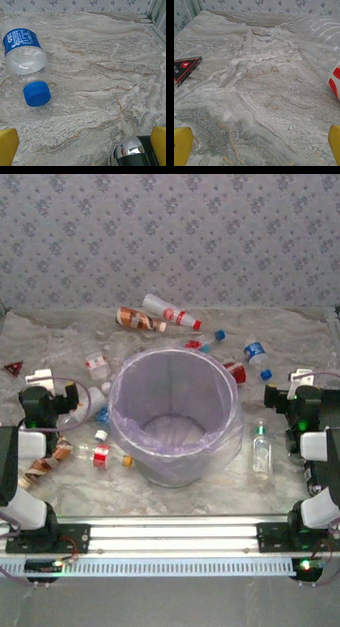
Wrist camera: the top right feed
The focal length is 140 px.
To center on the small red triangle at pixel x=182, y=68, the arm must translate left.
